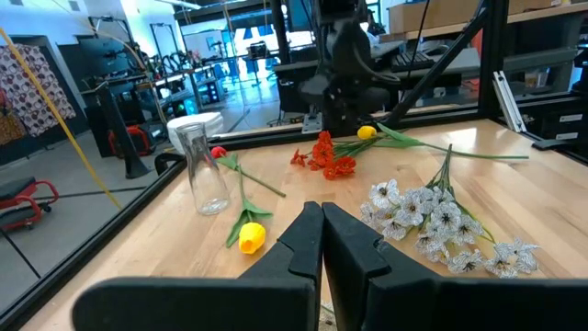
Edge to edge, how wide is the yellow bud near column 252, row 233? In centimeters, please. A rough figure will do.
3 centimeters
